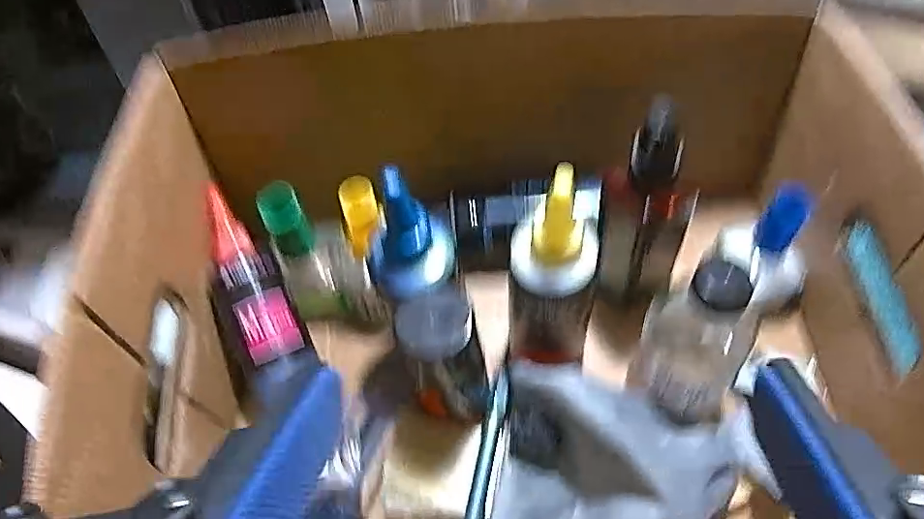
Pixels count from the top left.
* **shallower of the brown cardboard box near (503, 86) and the metal tin near (433, 327):** The metal tin
* **the metal tin near (433, 327) - width:** 3 cm
* **the metal tin near (433, 327) → the brown cardboard box near (503, 86) length:** 13 cm
